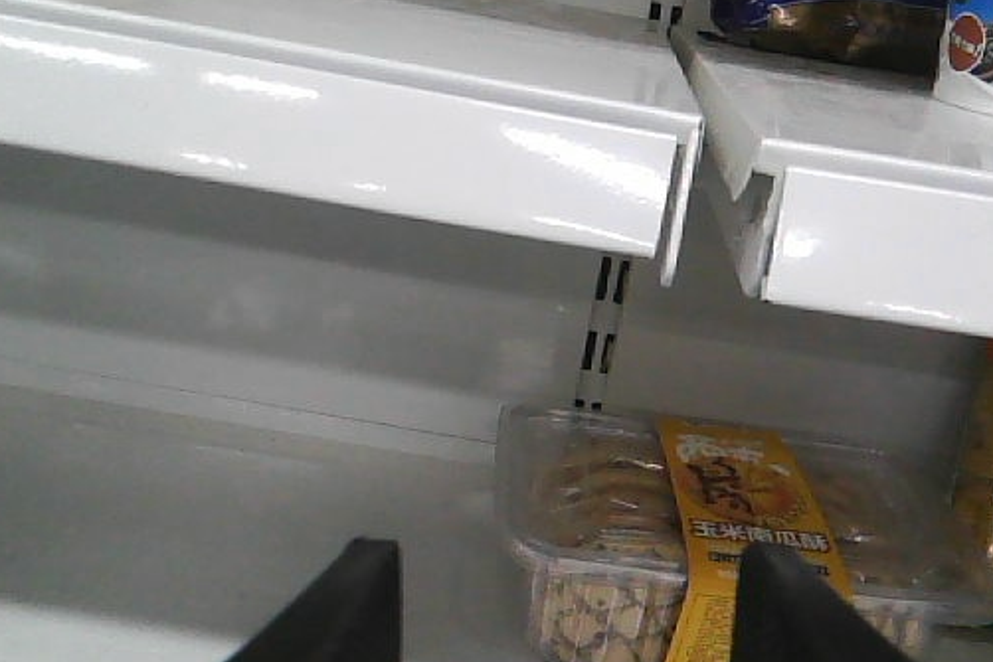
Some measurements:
1. How far would the fingers have to move in a straight line to touch the yellow label at column 740, row 487? No need to be exact. Reply in plain English.
Measured at the fingertips, my distance to the yellow label at column 740, row 487 is 38 centimetres.
